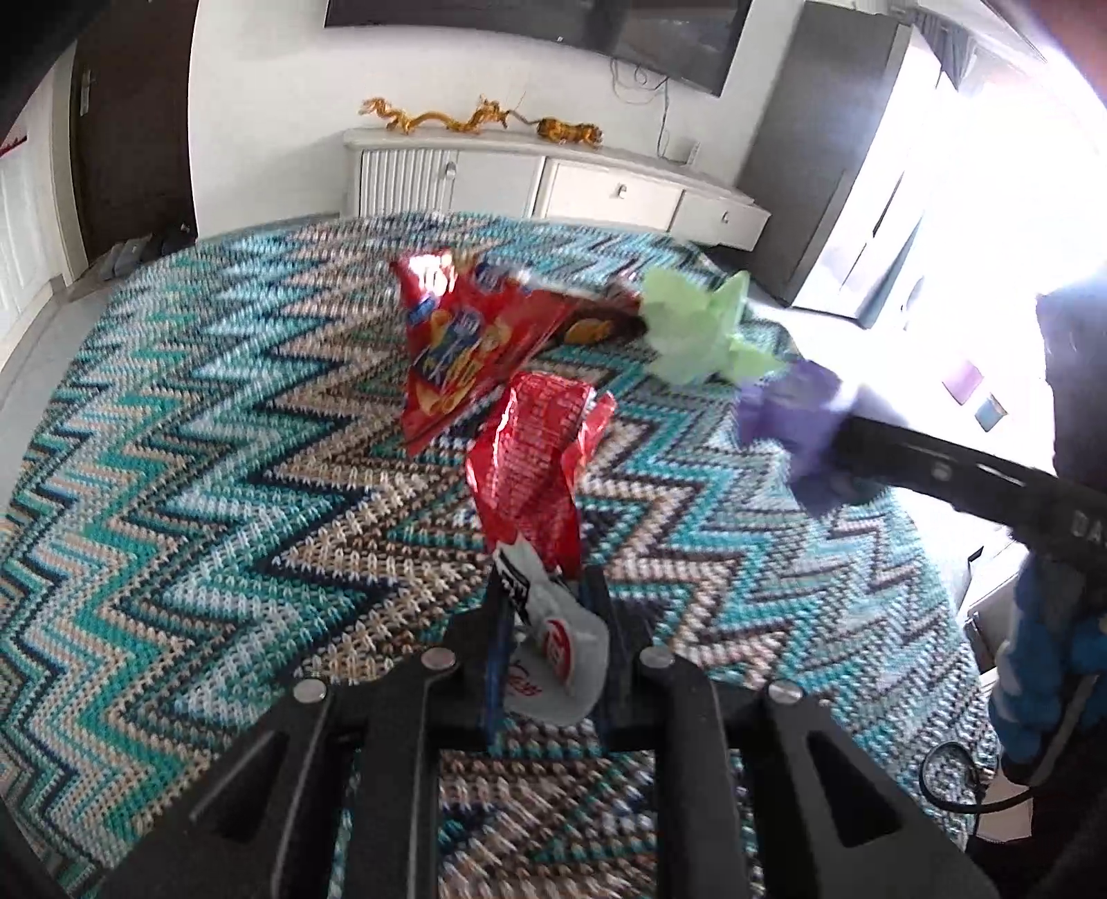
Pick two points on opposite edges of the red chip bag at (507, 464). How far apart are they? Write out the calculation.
Physical size ≈ 3.5 cm
Edges: (467, 456), (578, 480)
Size in the image = √((578 - 467)² + (480 - 456)²) = 114 px
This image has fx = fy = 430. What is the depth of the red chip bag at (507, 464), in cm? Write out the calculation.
Distance = focal length × physical size / size in the image = 430 × 3.5 / 114 = 13.2 cm
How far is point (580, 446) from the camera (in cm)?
13.0
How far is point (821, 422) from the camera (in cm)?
10.7
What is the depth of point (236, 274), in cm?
22.8
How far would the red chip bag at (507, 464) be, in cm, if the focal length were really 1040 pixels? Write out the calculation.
Distance = focal length × physical size / size in the image = 1040 × 3.5 / 114 = 31.9 cm
